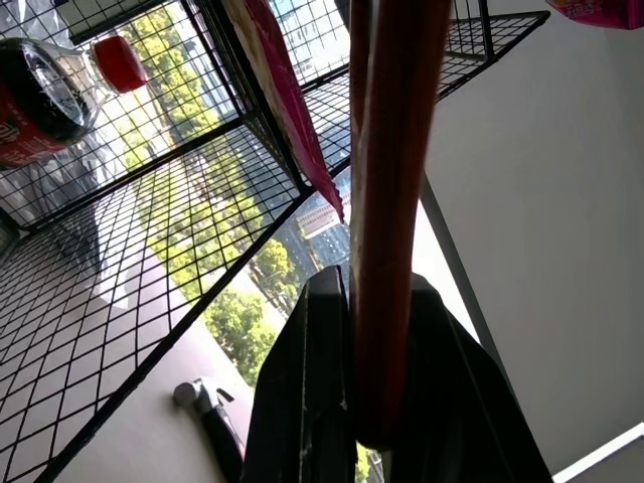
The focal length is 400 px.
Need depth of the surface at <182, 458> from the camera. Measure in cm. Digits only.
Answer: 35.3
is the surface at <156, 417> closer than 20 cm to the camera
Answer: no
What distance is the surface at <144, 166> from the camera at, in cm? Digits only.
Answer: 33.1
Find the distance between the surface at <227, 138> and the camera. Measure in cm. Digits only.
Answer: 31.9
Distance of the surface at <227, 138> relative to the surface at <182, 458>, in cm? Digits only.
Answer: 28.7
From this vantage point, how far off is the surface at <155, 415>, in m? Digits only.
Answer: 0.351
